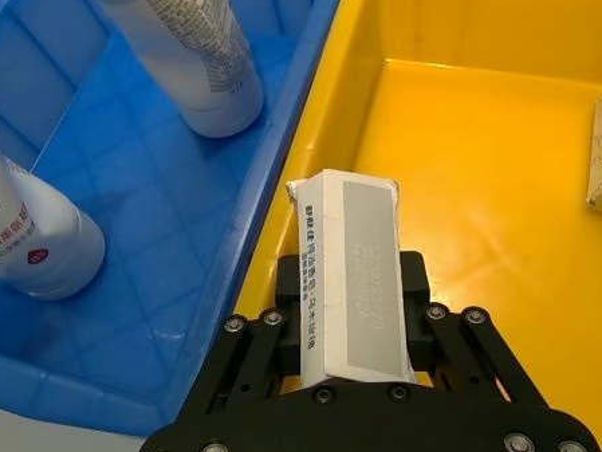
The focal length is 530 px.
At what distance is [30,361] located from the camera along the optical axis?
26.0 cm

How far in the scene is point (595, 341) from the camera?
0.213 meters

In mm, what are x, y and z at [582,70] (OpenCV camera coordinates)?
(143, -79, 257)

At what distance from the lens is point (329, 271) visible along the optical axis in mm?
149

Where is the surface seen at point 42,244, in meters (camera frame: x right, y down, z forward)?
(-0.109, 0.008, 0.229)

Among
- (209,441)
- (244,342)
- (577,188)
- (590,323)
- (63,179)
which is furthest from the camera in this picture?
(63,179)

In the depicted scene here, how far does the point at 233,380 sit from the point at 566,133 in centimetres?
20.7

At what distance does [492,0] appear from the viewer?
0.776ft

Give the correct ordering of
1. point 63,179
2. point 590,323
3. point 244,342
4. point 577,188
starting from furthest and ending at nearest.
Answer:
point 63,179 > point 577,188 > point 590,323 > point 244,342

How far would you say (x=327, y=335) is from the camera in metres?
0.142

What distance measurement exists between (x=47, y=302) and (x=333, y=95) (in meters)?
0.177

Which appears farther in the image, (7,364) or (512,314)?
(512,314)

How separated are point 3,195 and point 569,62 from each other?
26.1 cm

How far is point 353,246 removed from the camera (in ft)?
0.505

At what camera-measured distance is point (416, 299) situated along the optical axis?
6.28 inches

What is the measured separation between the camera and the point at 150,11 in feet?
0.662

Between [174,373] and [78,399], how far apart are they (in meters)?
0.033

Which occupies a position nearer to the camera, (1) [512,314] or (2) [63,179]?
(1) [512,314]

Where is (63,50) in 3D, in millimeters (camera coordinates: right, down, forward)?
(-140, -104, 316)

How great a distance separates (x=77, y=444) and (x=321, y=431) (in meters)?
0.176

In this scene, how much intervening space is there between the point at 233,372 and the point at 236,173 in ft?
0.513

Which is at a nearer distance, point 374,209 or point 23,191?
point 374,209

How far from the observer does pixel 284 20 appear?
0.304 metres
